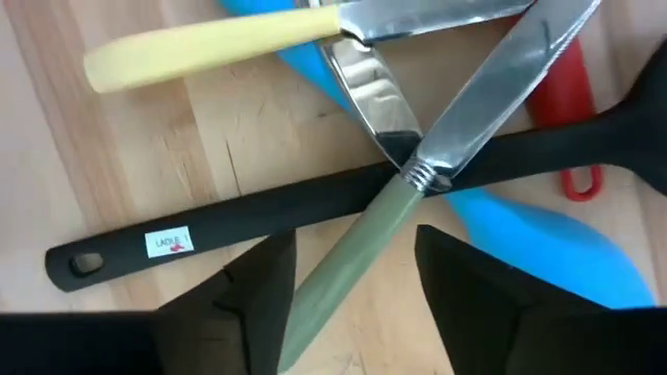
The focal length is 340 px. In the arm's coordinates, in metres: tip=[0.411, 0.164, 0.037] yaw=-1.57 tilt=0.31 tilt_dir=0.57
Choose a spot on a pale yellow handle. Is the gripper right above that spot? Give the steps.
Pale yellow handle: at (208, 47)
Going straight down, the gripper lands at: (367, 231)
Offset right in the picture ≈ -0.059 m
Offset up in the picture ≈ 0.068 m
Picture right, in the arm's axes = (cos(yaw), sin(yaw)) = (cos(-1.57), sin(-1.57)) = (0.001, -1.000)
Picture up, in the arm's axes = (-sin(yaw), cos(yaw)) = (1.000, 0.001)
Move = offset right × picture right + offset up × picture up = -0.059 × (0.001, -1.000) + 0.068 × (1.000, 0.001) = (0.068, 0.059) m
Goal = tip + move = (0.411, 0.164) + (0.068, 0.059) = (0.479, 0.223) m
Length of the move = √(0.068² + 0.059²) = 0.090 m
Lined up (within 0.02 m)? 0.090 ≥ 0.02, so no
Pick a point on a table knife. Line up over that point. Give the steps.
Table knife: at (354, 267)
Going straight down, the gripper lands at: (367, 231)
Offset right in the picture ≈ -0.004 m
Offset up in the picture ≈ -0.013 m
Picture right, in the arm's axes = (cos(yaw), sin(yaw)) = (cos(-1.57), sin(-1.57)) = (0.001, -1.000)
Picture up, in the arm's axes = (-sin(yaw), cos(yaw)) = (1.000, 0.001)
Move = offset right × picture right + offset up × picture up = -0.004 × (0.001, -1.000) + (-0.013) × (1.000, 0.001) = (-0.013, 0.004) m
Goal = tip + move = (0.411, 0.164) + (-0.013, 0.004) = (0.398, 0.168) m
Length of the move = √((-0.013)² + 0.004²) = 0.014 m
Lined up before the move (within 0.02 m)? 0.014 < 0.02, so yes
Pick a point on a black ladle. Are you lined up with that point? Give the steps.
Black ladle: at (313, 214)
Going straight down, the gripper lands at: (367, 231)
Offset right in the picture ≈ -0.025 m
Offset up in the picture ≈ 0.002 m
Picture right, in the arm's axes = (cos(yaw), sin(yaw)) = (cos(-1.57), sin(-1.57)) = (0.001, -1.000)
Picture up, in the arm's axes = (-sin(yaw), cos(yaw)) = (1.000, 0.001)
Move = offset right × picture right + offset up × picture up = -0.025 × (0.001, -1.000) + 0.002 × (1.000, 0.001) = (0.002, 0.025) m
Goal = tip + move = (0.411, 0.164) + (0.002, 0.025) = (0.413, 0.189) m
Length of the move = √(0.002² + 0.025²) = 0.025 m
Lined up (within 0.02 m)? 0.025 ≥ 0.02, so no
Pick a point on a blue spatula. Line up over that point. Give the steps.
Blue spatula: at (543, 233)
Going straight down, the gripper lands at: (367, 231)
Offset right in the picture ≈ 0.072 m
Offset up in the picture ≈ -0.005 m
Picture right, in the arm's axes = (cos(yaw), sin(yaw)) = (cos(-1.57), sin(-1.57)) = (0.001, -1.000)
Picture up, in the arm's axes = (-sin(yaw), cos(yaw)) = (1.000, 0.001)
Move = offset right × picture right + offset up × picture up = 0.072 × (0.001, -1.000) + (-0.005) × (1.000, 0.001) = (-0.005, -0.072) m
Goal = tip + move = (0.411, 0.164) + (-0.005, -0.072) = (0.406, 0.092) m
Length of the move = √((-0.005)² + (-0.072)²) = 0.072 m
Lined up before the move (within 0.02 m)? 0.072 ≥ 0.02, so no
